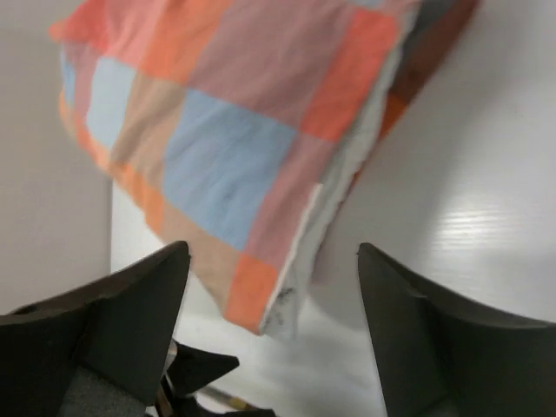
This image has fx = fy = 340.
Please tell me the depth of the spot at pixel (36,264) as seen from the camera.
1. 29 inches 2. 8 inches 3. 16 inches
1
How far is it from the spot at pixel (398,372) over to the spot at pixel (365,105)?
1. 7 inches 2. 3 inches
1
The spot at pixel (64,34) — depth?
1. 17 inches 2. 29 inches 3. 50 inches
1
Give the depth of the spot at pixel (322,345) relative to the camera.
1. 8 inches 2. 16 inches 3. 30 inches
2
